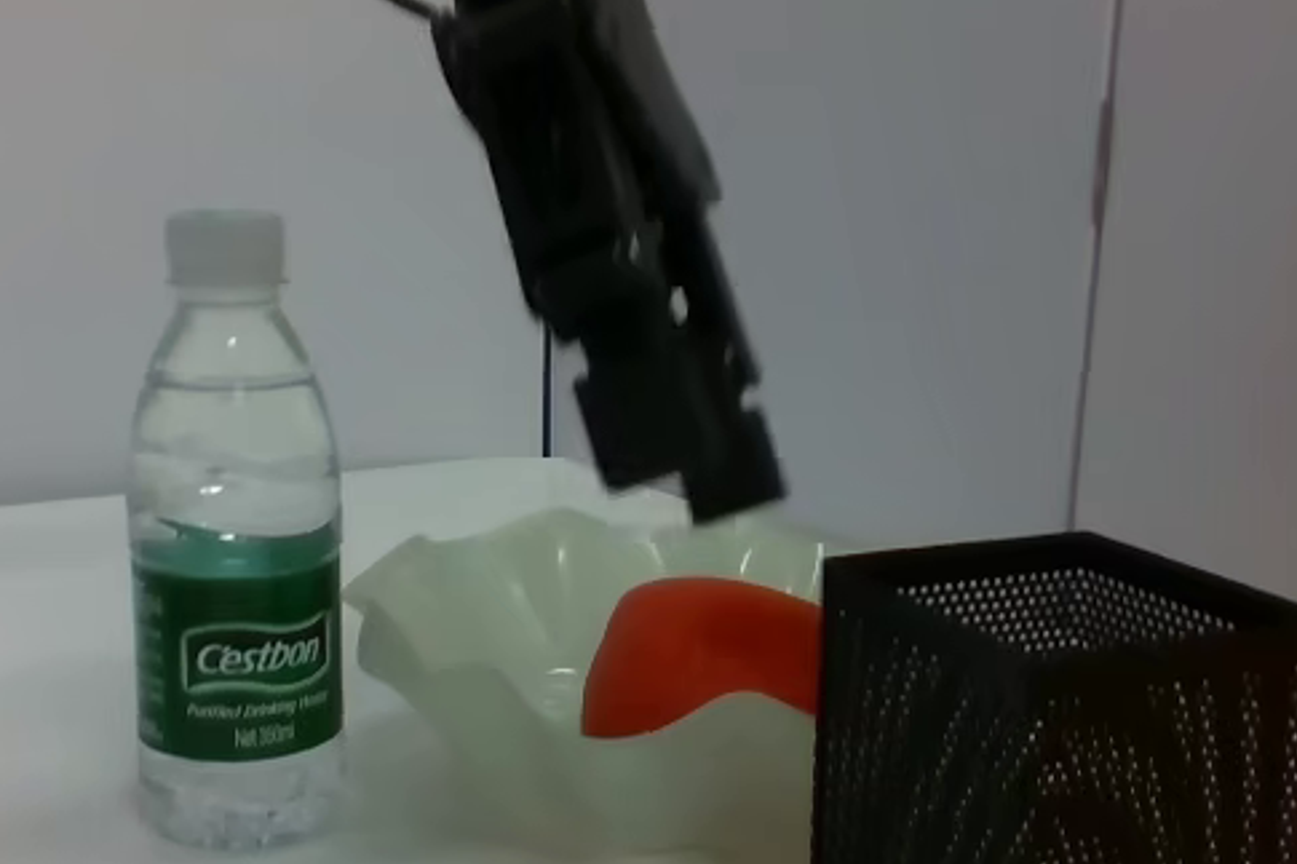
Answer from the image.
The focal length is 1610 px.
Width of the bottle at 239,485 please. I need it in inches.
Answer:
Looks like 2.2 in.
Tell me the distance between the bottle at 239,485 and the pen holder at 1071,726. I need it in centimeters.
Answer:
Around 22.8 cm, point to point.
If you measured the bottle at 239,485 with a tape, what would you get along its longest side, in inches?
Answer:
Roughly 6.9 in.
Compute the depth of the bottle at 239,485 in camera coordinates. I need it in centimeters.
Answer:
The bottle at 239,485 sits about 43.5 cm away.
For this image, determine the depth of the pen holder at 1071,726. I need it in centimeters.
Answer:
I'd say 29.4 cm.
